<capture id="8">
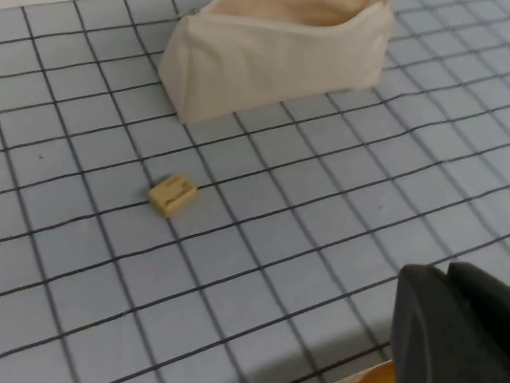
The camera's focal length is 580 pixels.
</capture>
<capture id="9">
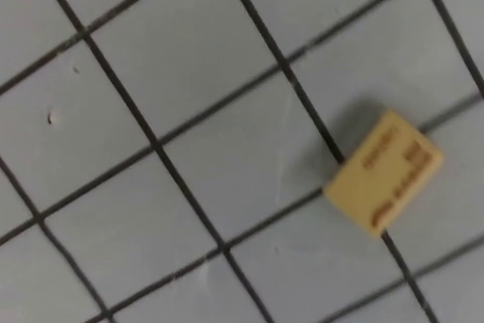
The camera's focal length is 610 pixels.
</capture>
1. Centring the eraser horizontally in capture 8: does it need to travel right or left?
right
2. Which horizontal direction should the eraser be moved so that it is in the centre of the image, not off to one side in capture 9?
left
